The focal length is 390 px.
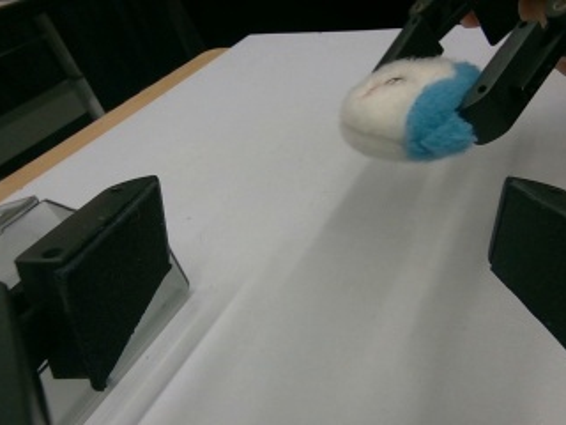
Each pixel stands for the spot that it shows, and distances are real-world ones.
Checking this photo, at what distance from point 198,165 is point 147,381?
195 mm

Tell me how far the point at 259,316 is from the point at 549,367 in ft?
0.439

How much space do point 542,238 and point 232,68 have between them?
1.629 feet

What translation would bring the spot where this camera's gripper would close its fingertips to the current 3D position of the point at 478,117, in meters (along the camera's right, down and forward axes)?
(0.054, -0.036, 0.022)

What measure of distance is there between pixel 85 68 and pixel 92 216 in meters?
2.428

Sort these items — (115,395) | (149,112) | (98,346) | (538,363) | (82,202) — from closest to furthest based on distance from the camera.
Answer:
1. (98,346)
2. (538,363)
3. (115,395)
4. (82,202)
5. (149,112)

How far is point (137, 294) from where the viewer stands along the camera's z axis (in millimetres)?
85

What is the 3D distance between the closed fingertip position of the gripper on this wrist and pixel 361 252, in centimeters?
11.7

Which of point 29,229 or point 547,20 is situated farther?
point 29,229

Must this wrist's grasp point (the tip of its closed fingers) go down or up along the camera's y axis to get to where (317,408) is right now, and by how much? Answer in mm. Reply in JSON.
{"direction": "down", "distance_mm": 81}

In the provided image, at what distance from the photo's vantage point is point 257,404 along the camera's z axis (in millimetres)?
171

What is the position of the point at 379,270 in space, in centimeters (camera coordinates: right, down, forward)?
(5.3, 3.2, 21.0)

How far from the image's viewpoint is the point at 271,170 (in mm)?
310

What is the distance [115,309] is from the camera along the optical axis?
7.7 cm

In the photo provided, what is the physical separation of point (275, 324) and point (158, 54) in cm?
259.5

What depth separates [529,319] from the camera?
0.551ft

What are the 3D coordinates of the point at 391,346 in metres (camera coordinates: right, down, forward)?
(0.050, 0.062, 0.175)

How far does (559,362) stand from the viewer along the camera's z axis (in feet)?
0.498

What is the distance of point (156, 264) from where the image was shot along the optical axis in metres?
0.093

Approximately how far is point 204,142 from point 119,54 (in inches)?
88.09

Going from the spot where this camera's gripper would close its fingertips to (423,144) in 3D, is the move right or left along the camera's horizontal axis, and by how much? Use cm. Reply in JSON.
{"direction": "right", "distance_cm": 3.4}

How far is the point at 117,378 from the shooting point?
0.195 m

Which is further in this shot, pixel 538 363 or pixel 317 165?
pixel 317 165

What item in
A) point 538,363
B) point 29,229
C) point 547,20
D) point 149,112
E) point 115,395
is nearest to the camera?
point 547,20

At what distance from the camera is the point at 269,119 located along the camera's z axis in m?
0.378

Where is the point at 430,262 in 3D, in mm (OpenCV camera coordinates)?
(80, 27, 205)

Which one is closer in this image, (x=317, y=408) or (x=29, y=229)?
(x=317, y=408)
